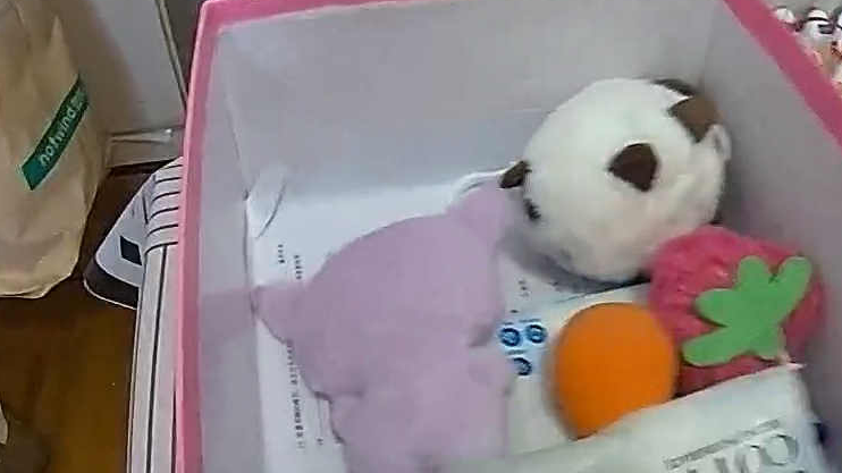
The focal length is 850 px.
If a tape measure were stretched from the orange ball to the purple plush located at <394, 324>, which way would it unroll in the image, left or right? left
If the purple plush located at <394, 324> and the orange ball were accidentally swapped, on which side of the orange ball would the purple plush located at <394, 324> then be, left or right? right
